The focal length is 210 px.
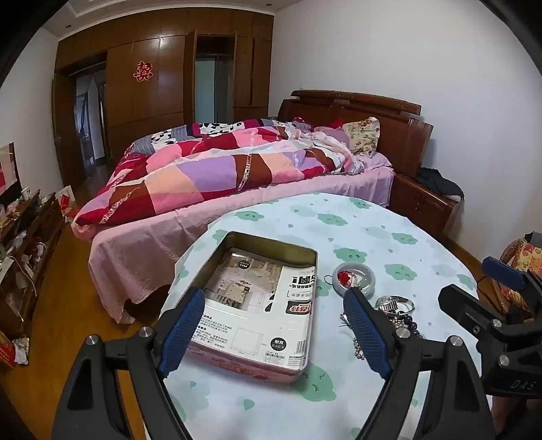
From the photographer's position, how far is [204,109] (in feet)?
10.710

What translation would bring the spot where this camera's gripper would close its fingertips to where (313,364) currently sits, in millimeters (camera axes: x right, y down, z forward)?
(49, 121, 78)

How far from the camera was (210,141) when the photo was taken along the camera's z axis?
106.3 centimetres

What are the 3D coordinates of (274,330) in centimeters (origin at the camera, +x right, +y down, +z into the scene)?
(0.2, 12.3, 24.3)

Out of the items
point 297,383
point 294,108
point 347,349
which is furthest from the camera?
point 294,108

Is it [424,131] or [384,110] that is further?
[384,110]

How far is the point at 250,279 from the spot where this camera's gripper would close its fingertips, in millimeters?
191

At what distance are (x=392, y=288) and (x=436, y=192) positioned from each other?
1.338m

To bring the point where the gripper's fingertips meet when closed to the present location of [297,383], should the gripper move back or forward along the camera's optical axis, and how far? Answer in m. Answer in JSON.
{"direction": "forward", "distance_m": 0.055}

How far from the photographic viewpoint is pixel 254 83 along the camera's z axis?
277.3 cm

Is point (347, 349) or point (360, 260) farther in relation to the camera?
point (360, 260)

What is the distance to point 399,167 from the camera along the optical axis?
1392 millimetres

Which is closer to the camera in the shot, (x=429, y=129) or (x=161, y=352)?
(x=161, y=352)

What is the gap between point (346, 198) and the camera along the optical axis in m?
0.548

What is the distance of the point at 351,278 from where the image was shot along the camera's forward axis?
329 millimetres

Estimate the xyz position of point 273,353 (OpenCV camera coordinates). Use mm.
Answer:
(1, 140, 215)

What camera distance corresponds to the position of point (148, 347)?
62 mm

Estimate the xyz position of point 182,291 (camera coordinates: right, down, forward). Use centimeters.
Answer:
(-13.5, 8.7, 28.2)

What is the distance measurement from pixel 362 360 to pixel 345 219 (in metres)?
0.336

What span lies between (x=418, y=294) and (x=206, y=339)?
346 mm

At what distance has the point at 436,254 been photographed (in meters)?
0.373

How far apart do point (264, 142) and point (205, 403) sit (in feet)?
4.172

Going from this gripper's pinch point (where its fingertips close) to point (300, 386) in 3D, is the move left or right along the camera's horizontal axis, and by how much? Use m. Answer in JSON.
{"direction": "right", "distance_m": 0.030}

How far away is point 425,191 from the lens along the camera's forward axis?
3.844 feet

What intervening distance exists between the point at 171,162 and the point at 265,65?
3.064 m

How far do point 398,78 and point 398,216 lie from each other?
175.9cm

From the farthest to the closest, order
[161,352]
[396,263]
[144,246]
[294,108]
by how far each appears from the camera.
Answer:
[294,108] > [144,246] > [396,263] > [161,352]
